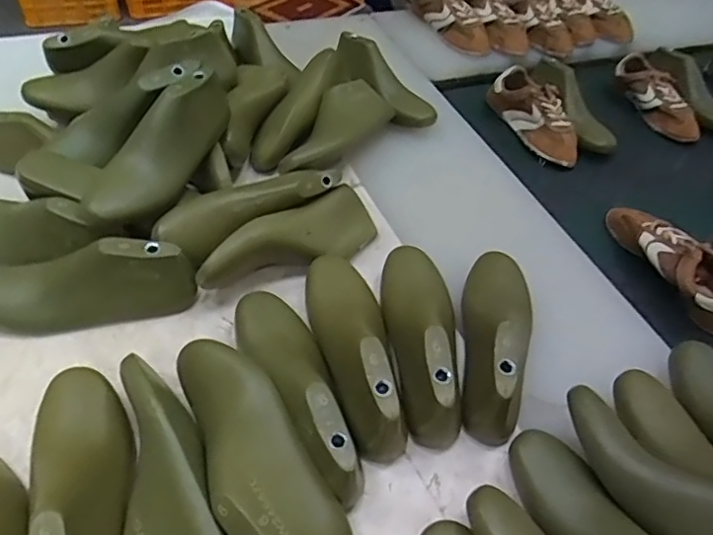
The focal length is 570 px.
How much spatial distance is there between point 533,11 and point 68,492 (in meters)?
1.148

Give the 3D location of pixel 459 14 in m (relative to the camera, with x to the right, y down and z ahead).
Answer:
(0.201, -0.494, 1.104)

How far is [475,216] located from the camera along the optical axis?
33.25 inches

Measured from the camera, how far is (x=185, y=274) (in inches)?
23.28

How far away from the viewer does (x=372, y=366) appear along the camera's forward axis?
1.614 ft

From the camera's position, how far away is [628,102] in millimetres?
1108

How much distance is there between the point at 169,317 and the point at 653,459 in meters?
0.482

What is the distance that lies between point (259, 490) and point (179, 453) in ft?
0.231

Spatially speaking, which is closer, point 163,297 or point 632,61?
point 163,297

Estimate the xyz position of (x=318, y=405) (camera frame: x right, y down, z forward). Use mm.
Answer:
(-32, 115, 470)

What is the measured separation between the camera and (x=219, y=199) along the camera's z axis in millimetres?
634

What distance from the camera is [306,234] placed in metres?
0.639

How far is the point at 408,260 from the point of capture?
0.629 m

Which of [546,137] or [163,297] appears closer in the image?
[163,297]

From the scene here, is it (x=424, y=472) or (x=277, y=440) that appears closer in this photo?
(x=277, y=440)

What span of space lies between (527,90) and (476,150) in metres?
0.198

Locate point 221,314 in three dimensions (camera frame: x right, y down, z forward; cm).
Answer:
(-14.7, 5.1, 61.8)

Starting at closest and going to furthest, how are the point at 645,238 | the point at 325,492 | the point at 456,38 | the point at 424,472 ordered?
the point at 325,492
the point at 424,472
the point at 645,238
the point at 456,38

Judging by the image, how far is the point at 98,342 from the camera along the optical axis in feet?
1.919

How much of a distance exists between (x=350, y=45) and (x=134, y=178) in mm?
474

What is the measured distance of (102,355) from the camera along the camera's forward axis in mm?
577

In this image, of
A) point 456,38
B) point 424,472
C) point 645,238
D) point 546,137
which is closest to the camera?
point 424,472

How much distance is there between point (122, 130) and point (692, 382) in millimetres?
680
